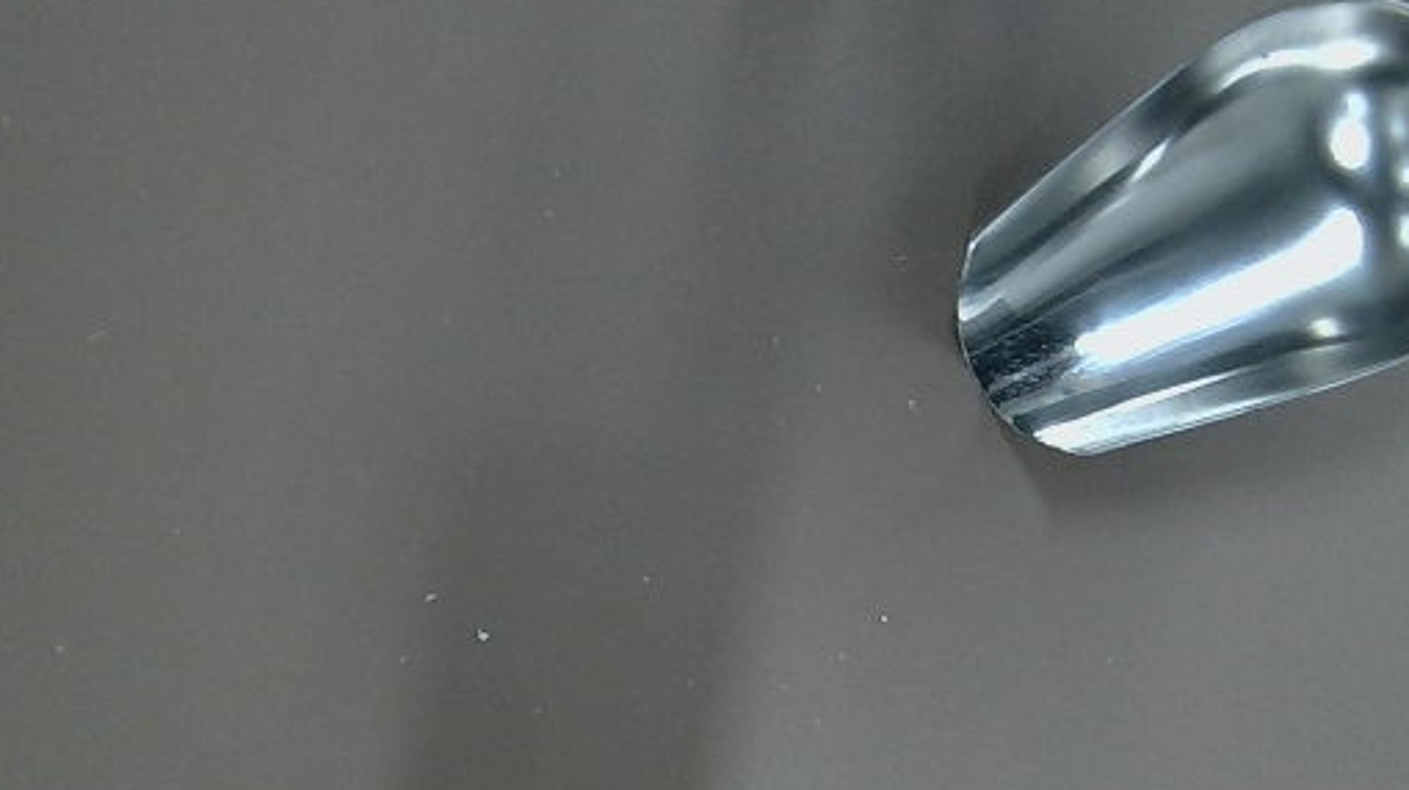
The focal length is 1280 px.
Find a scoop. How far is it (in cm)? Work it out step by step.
Position in the image: (1308, 208)
Edges: (1265, 19), (1375, 370)
Apparent size = sqrt((1375 - 1265)^2 + (370 - 19)^2) = 368 px
Physical size ≈ 9.6 cm
Depth = focal length * physical size / apparent size = 1280 * 9.6 / 368 = 33.4 cm
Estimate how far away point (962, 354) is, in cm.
37.1
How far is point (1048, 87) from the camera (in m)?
0.372
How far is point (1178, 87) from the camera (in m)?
0.340
